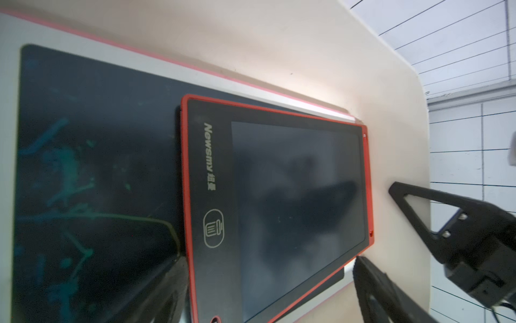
Would you say the gripper sits to the left of the flat red-framed black writing tablet?
A) No
B) Yes

B) Yes

is the round bin icon over 1.5 cm off the gripper axis?
A) Yes
B) No

A) Yes

